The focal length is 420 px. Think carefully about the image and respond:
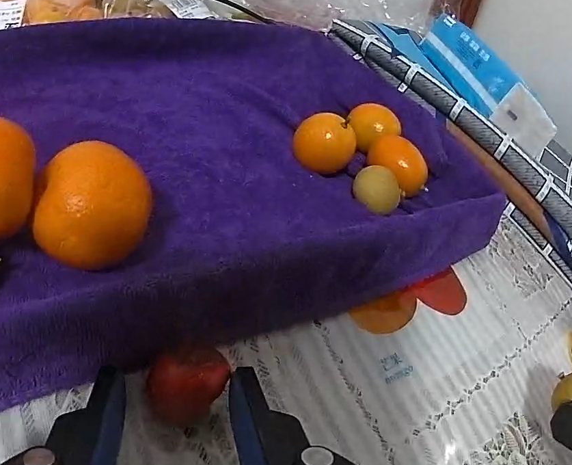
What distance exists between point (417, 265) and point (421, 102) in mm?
171

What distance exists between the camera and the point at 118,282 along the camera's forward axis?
99 millimetres

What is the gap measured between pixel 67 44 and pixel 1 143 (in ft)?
0.506

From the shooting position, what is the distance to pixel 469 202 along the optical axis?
199 mm

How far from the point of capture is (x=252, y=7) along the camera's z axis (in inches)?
13.36

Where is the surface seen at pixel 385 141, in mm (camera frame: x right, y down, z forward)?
(57, -51, 228)

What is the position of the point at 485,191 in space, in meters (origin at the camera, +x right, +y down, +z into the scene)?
(0.123, -0.026, 0.236)

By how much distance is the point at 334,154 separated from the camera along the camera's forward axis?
8.26 inches

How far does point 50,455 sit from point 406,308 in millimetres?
160

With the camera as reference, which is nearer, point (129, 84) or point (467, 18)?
point (129, 84)

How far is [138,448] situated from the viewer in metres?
0.105

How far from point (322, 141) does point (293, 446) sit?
6.15 inches

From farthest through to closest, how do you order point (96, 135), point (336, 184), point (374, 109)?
point (374, 109) → point (336, 184) → point (96, 135)

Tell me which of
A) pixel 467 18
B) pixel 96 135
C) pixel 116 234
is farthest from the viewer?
pixel 467 18

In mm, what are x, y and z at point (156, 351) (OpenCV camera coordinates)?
(-38, 35, 117)

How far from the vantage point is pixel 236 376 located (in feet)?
0.358

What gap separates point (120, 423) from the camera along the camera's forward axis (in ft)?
0.309

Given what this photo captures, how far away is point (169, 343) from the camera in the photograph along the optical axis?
117mm

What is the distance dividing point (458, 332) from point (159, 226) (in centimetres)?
14.8

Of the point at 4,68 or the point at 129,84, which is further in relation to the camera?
the point at 129,84

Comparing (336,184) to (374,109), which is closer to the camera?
(336,184)

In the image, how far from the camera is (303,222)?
0.626 ft

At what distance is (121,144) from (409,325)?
158 millimetres
